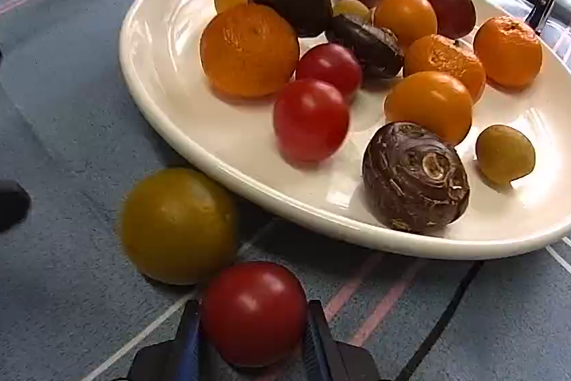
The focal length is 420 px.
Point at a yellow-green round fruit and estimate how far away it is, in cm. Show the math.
Position in the image: (178, 224)
Edge pixels: (178, 168), (178, 285)
Size in pixels = 285 - 168 = 117 px
Real size ~ 3.6 cm
Depth = focal length * real size / size in pixels = 420 * 3.6 / 117 = 12.9 cm
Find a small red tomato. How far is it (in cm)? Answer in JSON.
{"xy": [255, 312], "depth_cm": 10.8}
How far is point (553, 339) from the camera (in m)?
0.131
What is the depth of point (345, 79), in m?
0.172
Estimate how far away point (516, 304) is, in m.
0.141
